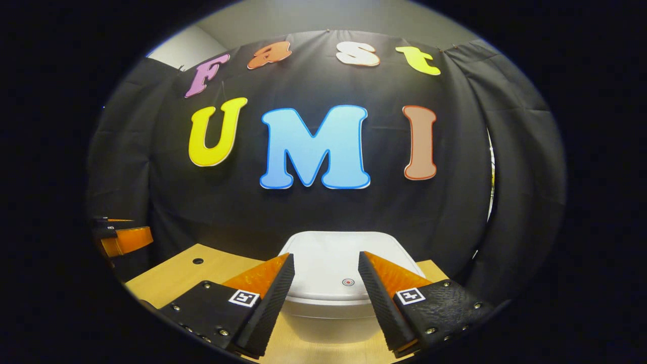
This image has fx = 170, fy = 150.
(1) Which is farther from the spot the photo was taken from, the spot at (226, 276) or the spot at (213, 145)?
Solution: the spot at (213, 145)
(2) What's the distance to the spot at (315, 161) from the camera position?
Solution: 18.3 inches
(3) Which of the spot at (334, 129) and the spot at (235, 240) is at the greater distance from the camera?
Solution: the spot at (235, 240)
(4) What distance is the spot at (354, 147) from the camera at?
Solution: 17.9 inches
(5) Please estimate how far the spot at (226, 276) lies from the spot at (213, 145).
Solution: 22.1 inches
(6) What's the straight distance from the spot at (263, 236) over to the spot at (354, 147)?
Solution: 18.3 inches
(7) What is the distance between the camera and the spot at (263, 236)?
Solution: 21.3 inches
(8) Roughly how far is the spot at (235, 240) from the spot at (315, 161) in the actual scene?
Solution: 19.3 inches
